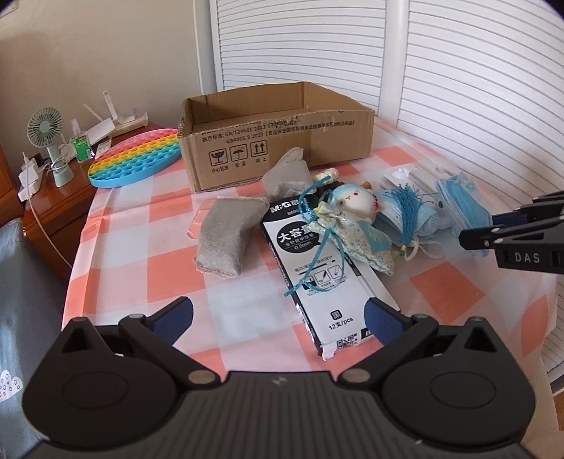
In this photo, of the pen box at pixel (317, 268) and the surface at (164, 245), the one closer to the camera is the pen box at pixel (317, 268).
Seen from the camera, of the surface at (94, 239) and the surface at (168, 165) the further one is the surface at (168, 165).
Relative to the camera, the surface at (219, 355) sits at a depth of 17 centimeters.
For the surface at (245, 69) versus the surface at (162, 131), closer to the camera is the surface at (162, 131).
